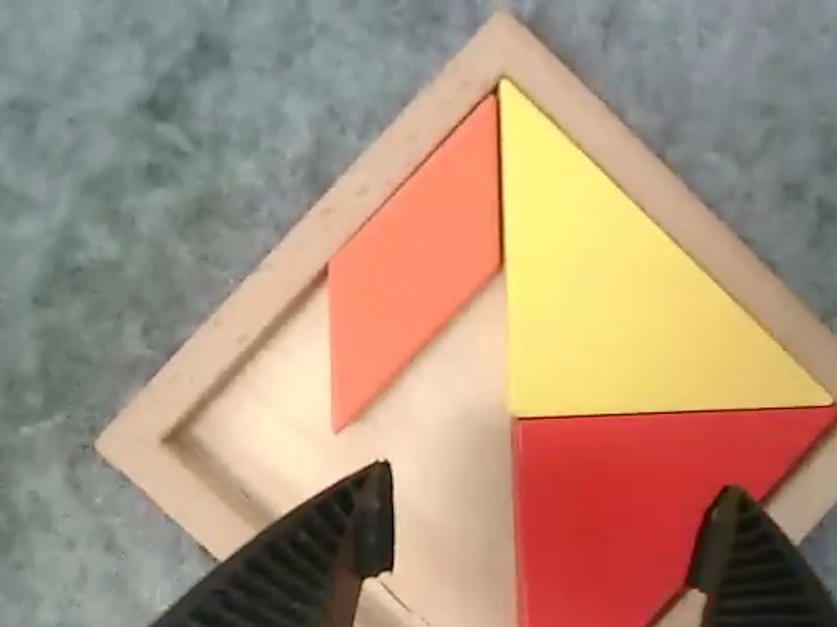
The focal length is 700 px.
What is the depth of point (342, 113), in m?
0.158
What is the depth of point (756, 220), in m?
0.163
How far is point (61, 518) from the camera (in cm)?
15.4
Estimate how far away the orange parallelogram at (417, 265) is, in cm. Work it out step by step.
Real size ≈ 2.7 cm
Edges: (370, 220), (462, 308)
Size in pixels = √((462 - 370)² + (308 - 220)²) = 127 px
Distance = focal length × real size / size in pixels = 700 × 2.7 / 127 = 14.9 cm
